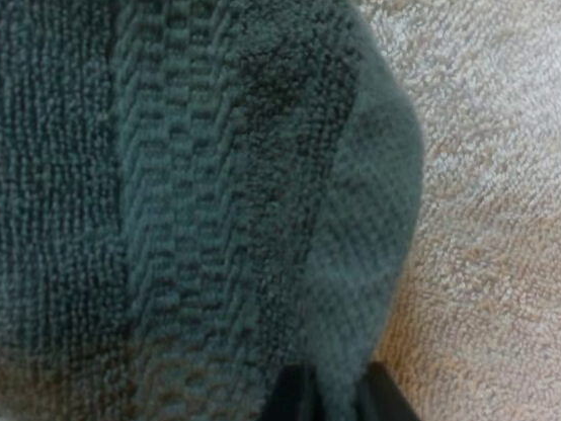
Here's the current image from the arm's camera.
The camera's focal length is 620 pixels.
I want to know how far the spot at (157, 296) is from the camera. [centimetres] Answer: ~14.9 cm
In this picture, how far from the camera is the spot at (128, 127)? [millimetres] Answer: ~144 mm
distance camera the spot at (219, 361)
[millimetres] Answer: ~153 mm
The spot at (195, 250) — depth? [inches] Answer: ~5.8 in
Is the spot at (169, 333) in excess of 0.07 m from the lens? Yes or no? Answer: yes
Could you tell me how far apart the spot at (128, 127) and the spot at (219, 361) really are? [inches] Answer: ~2.4 in
